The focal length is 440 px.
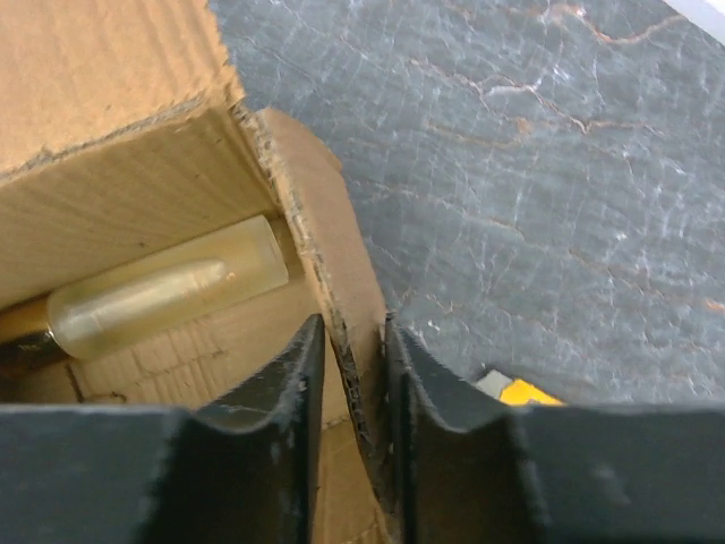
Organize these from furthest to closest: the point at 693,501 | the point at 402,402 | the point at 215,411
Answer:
the point at 402,402 > the point at 215,411 > the point at 693,501

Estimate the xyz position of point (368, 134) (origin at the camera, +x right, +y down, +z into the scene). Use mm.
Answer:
(6, -93, 299)

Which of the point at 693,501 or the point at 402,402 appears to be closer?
the point at 693,501

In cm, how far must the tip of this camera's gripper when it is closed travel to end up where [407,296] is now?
15.6

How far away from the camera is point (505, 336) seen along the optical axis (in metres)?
0.307

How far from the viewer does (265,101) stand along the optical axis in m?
0.293

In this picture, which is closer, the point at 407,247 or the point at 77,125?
the point at 77,125

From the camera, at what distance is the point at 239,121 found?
0.121 metres

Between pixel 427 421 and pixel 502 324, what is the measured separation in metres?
0.256

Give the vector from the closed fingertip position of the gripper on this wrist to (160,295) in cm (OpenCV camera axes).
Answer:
(-11.0, -0.6, 9.8)

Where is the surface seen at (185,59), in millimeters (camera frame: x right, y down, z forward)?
(-47, -57, 117)

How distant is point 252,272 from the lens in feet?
0.836

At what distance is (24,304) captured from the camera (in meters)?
0.241

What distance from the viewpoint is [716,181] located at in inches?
12.58

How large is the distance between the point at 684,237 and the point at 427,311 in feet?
0.646

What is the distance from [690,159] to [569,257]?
0.117 metres

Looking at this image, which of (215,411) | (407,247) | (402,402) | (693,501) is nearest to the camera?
(693,501)

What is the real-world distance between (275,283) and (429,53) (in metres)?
0.189

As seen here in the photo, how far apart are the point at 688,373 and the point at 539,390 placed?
115 millimetres

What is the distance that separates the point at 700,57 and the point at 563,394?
26.4cm

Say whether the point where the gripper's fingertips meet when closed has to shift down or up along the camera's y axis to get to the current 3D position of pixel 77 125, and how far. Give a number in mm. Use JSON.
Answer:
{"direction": "up", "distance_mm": 56}

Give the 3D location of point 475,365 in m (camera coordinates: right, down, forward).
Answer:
(0.079, 0.064, 0.305)

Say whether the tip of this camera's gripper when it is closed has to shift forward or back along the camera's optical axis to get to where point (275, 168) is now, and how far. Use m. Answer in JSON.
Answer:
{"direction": "back", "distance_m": 0.028}

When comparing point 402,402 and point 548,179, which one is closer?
point 402,402

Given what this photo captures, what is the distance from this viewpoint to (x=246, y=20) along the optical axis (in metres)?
0.292

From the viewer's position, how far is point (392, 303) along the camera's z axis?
0.986ft

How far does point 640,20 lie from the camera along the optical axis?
31.4 cm
